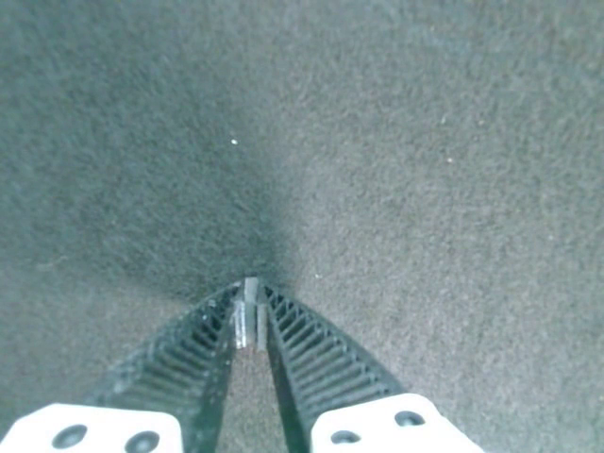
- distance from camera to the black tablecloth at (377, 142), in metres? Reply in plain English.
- The range from the camera to the black tablecloth at (377, 142) is 0.138 m.
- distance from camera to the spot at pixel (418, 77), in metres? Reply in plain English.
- The range from the camera to the spot at pixel (418, 77) is 0.136 m.
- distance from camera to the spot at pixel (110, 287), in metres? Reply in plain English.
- The range from the camera to the spot at pixel (110, 287) is 0.147 m.
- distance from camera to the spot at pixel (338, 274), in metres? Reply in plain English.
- The range from the camera to the spot at pixel (338, 274) is 0.143 m.
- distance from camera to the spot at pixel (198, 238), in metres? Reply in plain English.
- The range from the camera to the spot at pixel (198, 238) is 0.144 m.
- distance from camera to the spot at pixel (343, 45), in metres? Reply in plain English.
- The range from the camera to the spot at pixel (343, 45) is 0.137 m.
